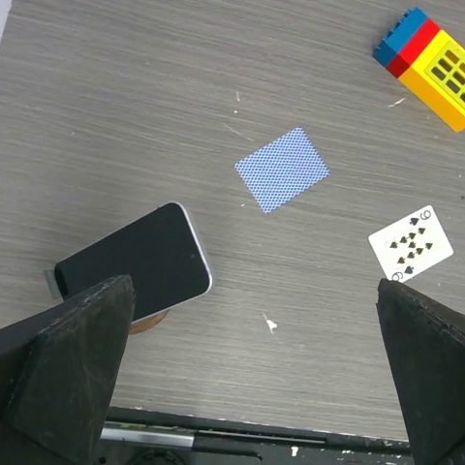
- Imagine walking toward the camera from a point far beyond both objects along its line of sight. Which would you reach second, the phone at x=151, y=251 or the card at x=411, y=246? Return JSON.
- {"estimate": "the phone"}
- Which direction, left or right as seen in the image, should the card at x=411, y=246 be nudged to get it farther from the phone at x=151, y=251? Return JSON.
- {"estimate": "right"}
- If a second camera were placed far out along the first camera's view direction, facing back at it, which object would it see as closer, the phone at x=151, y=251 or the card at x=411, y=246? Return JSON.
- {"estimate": "the card"}
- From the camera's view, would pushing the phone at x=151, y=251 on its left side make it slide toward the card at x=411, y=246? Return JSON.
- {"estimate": "yes"}
